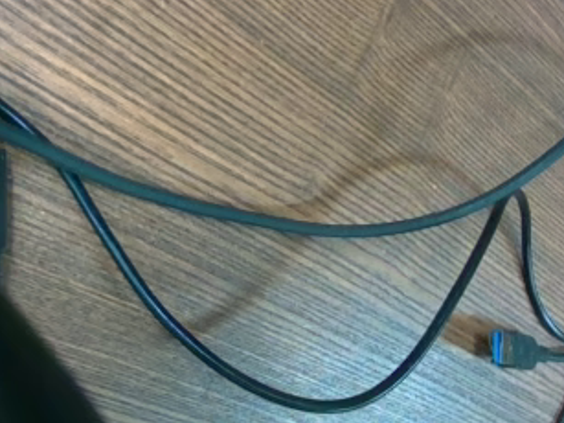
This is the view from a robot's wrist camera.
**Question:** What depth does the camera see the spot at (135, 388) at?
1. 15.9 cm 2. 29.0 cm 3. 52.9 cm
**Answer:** 1

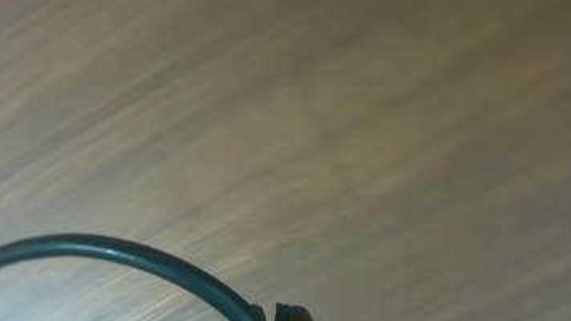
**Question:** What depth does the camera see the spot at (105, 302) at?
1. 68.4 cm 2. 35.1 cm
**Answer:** 2

